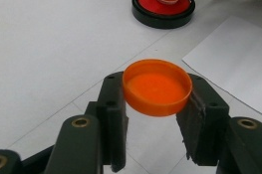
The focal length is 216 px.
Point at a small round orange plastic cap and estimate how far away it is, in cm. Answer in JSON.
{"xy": [156, 86], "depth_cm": 10.7}
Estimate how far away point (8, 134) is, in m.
0.151
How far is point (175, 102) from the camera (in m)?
0.093
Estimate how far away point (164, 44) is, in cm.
21.2
